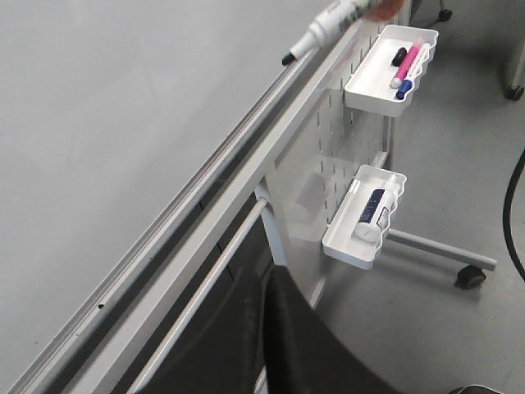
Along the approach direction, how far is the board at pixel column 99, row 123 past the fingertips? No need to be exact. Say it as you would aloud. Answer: Eleven centimetres.
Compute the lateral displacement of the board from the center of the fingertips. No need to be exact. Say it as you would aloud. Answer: Left eight centimetres.
